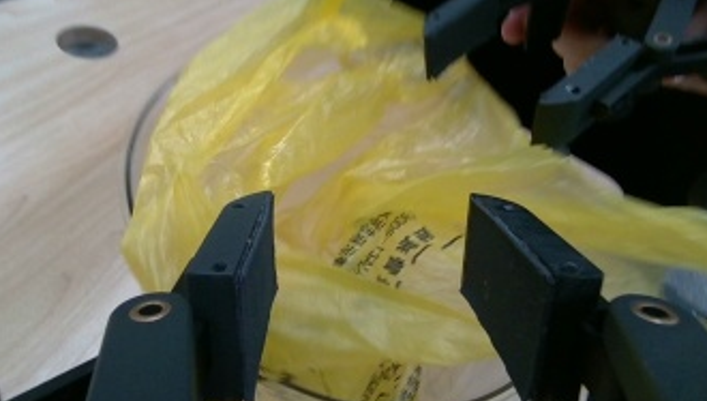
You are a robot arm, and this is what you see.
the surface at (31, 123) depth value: 326 millimeters
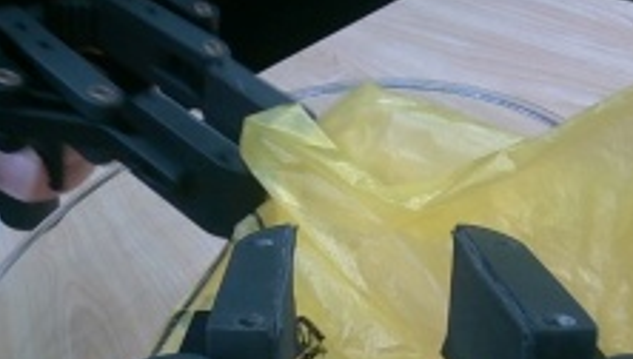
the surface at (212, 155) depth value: 154 millimeters
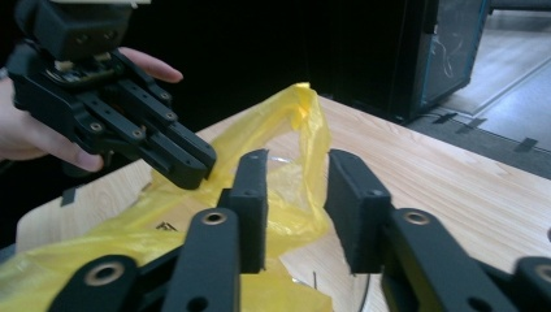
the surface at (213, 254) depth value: 57 millimeters
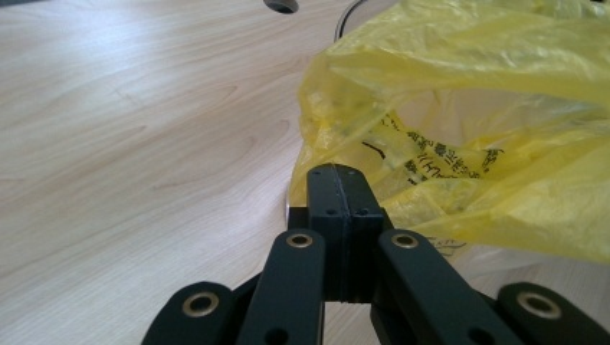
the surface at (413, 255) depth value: 67 millimeters
